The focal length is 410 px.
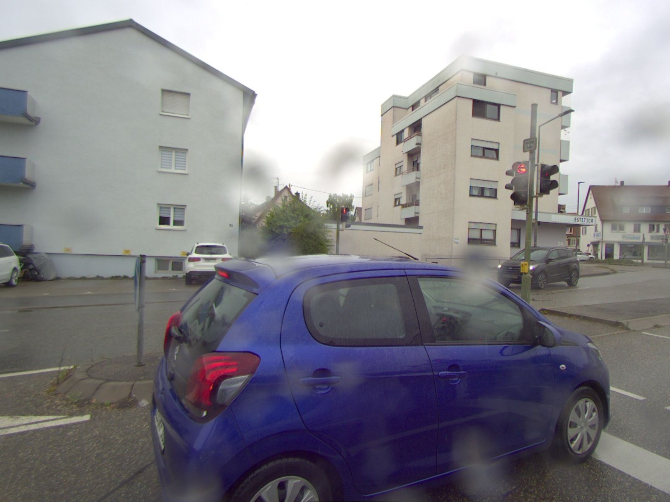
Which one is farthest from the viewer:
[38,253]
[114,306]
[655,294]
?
[114,306]

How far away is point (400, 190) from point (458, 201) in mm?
8461

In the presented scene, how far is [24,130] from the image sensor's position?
1834 cm

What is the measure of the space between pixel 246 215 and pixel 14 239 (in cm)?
4578

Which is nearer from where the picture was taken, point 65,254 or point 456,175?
point 65,254

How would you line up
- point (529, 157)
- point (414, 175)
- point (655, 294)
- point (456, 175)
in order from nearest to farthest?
point (529, 157)
point (655, 294)
point (456, 175)
point (414, 175)

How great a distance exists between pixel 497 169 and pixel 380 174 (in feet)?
44.9

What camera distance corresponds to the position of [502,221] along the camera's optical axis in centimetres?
3021

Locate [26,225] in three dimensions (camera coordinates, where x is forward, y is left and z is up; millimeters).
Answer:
(18140, 13114, 1055)

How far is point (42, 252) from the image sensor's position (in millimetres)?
18040

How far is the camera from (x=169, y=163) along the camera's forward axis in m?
20.2

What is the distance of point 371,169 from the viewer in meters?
48.8

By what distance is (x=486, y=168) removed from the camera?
29.8m

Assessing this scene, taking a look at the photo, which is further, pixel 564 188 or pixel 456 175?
pixel 564 188

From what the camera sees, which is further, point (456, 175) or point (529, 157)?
point (456, 175)

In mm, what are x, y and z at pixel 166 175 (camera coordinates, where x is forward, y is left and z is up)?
(19976, 7983, 3433)

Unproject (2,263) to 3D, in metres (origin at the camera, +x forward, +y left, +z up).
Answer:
(13.74, 10.70, -0.39)

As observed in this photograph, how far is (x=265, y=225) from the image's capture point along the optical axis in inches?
715

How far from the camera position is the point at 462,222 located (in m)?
29.3

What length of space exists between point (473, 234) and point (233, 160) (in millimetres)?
17824

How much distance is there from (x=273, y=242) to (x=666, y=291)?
46.8 ft

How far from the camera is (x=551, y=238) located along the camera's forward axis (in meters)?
33.9

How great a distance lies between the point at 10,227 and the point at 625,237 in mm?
77006
